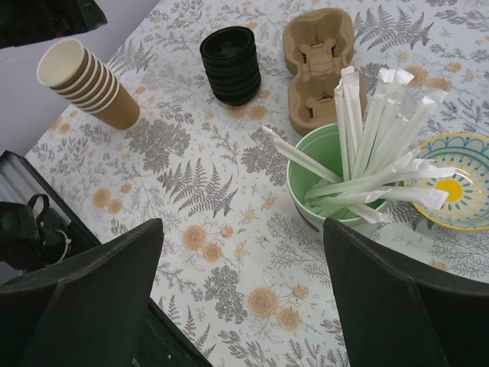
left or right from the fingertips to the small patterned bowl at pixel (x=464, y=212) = Right
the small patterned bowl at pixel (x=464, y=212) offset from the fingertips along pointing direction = 5 inches
